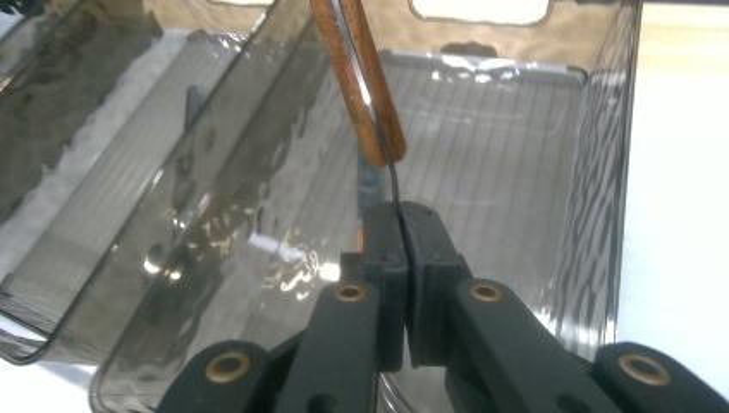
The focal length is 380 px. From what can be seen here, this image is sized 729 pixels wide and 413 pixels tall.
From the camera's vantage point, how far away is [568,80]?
24.3 centimetres

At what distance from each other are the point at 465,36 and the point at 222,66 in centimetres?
19.7

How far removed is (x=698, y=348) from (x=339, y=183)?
197mm

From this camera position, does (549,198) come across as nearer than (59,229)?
Yes

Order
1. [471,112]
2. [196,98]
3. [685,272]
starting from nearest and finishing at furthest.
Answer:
[685,272] → [471,112] → [196,98]

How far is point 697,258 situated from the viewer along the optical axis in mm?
186

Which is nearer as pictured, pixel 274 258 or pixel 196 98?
pixel 274 258

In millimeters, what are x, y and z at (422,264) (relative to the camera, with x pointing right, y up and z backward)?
(12, -12, -76)

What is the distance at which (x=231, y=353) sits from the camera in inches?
2.24

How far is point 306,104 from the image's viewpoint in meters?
0.214

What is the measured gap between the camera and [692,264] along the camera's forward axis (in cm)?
18.5

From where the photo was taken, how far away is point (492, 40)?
0.815 feet

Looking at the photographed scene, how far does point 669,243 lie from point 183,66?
0.369 m

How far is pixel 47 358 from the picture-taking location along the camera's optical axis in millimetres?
143

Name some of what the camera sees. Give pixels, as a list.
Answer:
- brown handle (351,78)

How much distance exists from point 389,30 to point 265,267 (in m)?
0.186

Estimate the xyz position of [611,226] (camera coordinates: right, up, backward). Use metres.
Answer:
(0.081, -0.006, -0.122)

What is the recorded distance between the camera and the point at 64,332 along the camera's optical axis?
0.471 ft
